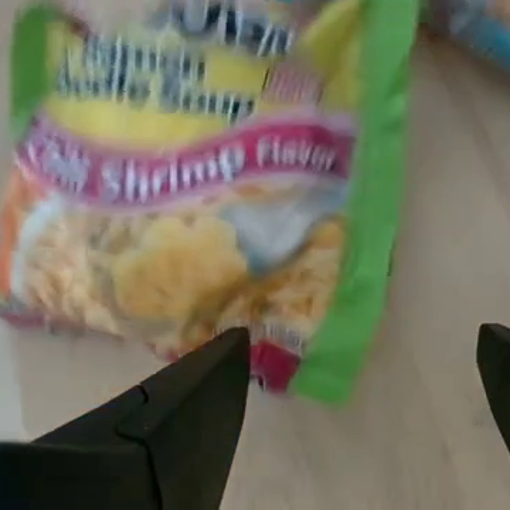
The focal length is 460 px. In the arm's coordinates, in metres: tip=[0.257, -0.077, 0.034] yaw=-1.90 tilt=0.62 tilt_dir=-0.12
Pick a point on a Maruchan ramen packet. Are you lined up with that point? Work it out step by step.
Maruchan ramen packet: at (196, 221)
Where the gripper would land if lowered straight down: (366, 346)
Gap right in the image ≈ -0.045 m
Gap up in the image ≈ 0.033 m
Image right, in the arm's axes = (cos(yaw), sin(yaw)) = (cos(-1.90), sin(-1.90)) = (-0.323, -0.946)
Image up, in the arm's axes = (-sin(yaw), cos(yaw)) = (0.946, -0.323)
Move = gap right · image right + gap up · image up = -0.045 · (-0.323, -0.946) + 0.033 · (0.946, -0.323) = (0.046, 0.032) m
New position = tip + move = (0.257, -0.077) + (0.046, 0.032) = (0.303, -0.045) m
Distance to move = √(0.046² + 0.032²) = 0.056 m
Lined up (within 0.02 m)? 0.056 ≥ 0.02, so no
